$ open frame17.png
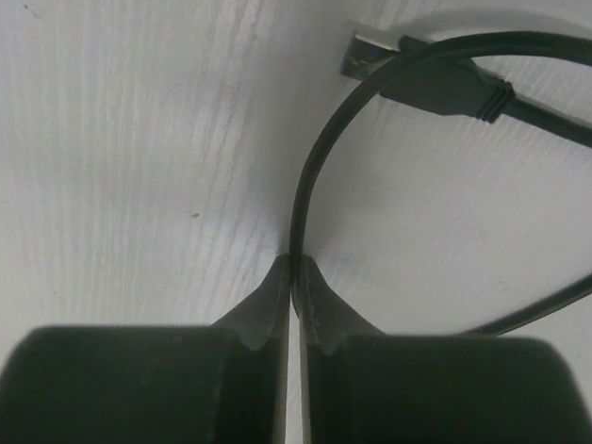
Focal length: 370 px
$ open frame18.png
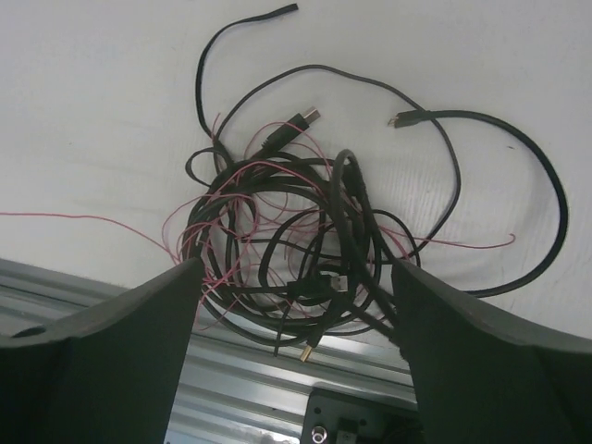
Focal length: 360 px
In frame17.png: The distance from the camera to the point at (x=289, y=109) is 4.6 inches.
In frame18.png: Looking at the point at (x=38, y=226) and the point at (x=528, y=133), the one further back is the point at (x=38, y=226).
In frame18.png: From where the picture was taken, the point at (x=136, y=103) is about 12.8 inches away.
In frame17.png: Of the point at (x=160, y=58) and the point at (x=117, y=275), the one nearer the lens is the point at (x=160, y=58).
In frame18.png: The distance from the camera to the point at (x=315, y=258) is 12.0 inches.
